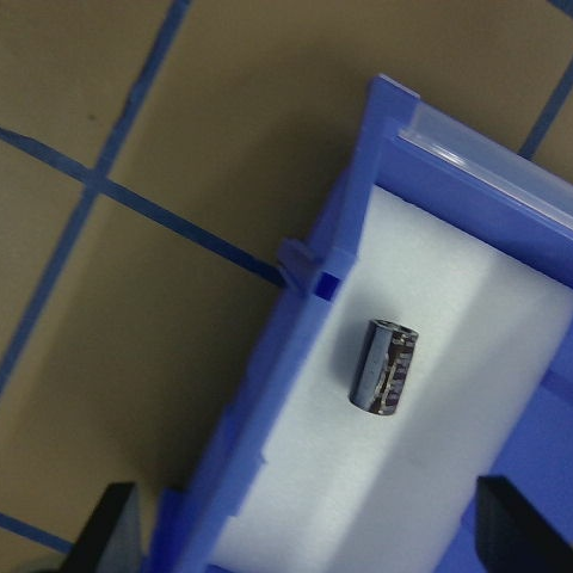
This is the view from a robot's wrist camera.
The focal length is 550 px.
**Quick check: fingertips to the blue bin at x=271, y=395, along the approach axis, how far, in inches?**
Approx. 3.4 in.

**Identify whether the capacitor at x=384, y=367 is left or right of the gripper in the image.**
It's right for the capacitor at x=384, y=367.

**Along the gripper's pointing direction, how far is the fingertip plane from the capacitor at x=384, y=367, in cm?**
18.4 cm forward.

